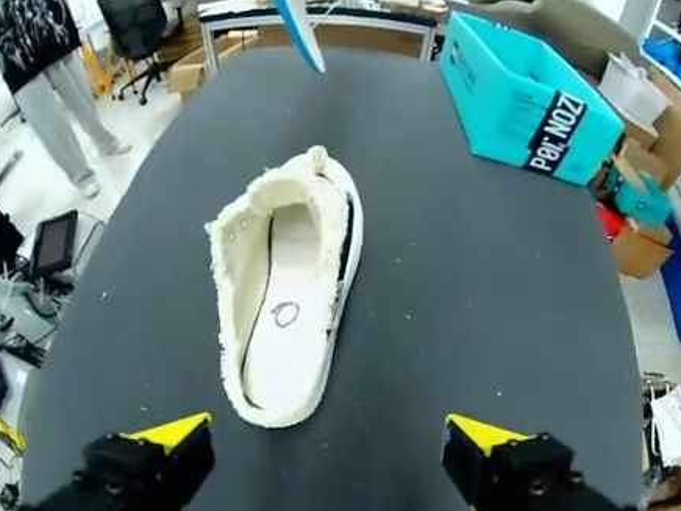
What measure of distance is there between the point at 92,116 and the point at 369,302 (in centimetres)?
192.4

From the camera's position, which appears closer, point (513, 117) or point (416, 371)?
point (416, 371)

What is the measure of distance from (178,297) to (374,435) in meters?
0.219

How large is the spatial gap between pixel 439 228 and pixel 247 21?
1.290 m

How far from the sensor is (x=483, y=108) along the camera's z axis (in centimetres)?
39.5

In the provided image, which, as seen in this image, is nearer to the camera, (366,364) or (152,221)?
(366,364)

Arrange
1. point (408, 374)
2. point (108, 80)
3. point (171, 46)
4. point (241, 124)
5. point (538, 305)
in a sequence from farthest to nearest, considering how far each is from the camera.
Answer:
point (108, 80), point (171, 46), point (241, 124), point (538, 305), point (408, 374)

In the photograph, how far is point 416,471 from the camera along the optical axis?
8.44 inches

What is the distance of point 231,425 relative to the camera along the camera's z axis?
227mm

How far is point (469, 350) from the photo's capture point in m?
0.275

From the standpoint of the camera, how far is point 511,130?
0.387m

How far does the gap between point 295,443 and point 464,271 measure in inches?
9.10

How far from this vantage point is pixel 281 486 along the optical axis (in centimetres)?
20.3

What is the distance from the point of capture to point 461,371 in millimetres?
264

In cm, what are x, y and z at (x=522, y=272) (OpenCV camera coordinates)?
(20.4, 1.4, 32.8)

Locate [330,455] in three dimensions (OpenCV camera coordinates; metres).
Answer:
(-0.006, 0.154, 0.220)

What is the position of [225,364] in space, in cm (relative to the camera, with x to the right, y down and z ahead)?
(-8.1, 7.6, 21.3)

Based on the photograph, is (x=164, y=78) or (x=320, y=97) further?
(x=164, y=78)

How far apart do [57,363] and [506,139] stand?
0.622 m

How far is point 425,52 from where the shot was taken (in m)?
1.154

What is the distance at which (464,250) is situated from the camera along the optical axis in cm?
33.8

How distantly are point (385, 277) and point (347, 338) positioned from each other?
0.237ft

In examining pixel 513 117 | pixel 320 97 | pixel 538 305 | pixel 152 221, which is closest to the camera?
pixel 538 305
